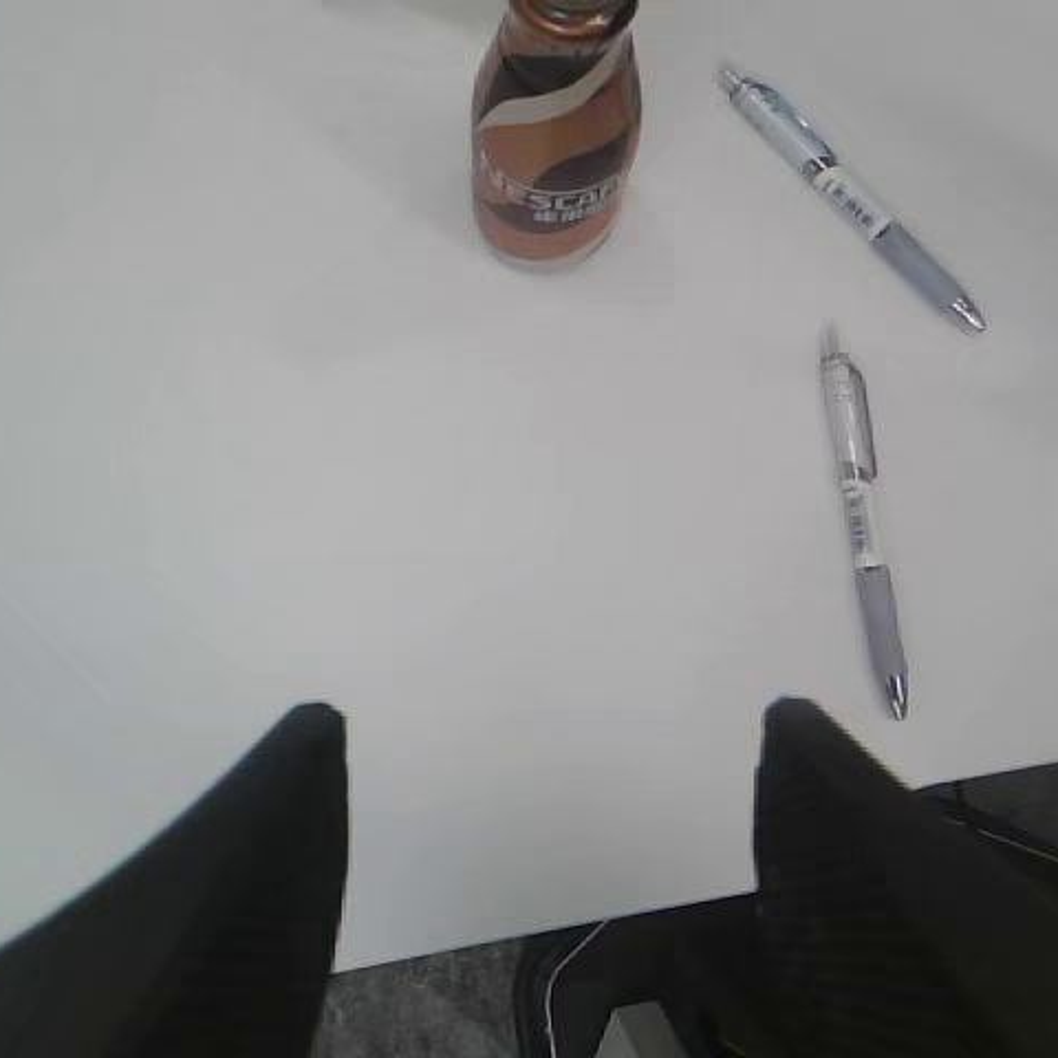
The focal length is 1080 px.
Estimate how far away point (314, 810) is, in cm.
10.3
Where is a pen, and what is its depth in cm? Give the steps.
Location: (781, 122)
Opposite edges: (722, 66), (984, 327)
Span in the image = √((984 - 722)² + (327 - 66)²) = 370 px
True span ≈ 15.0 cm
Depth = focal length × true span / span in the image = 1080 × 15.0 / 370 = 43.8 cm
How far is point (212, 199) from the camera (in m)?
0.424
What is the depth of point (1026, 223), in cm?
44.3
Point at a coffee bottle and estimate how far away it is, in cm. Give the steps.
Location: (556, 87)
Opposite edges: (474, 131), (638, 131)
Span in the image = 638 - 474 = 164 px
True span ≈ 5.3 cm
Depth = focal length × true span / span in the image = 1080 × 5.3 / 164 = 34.9 cm
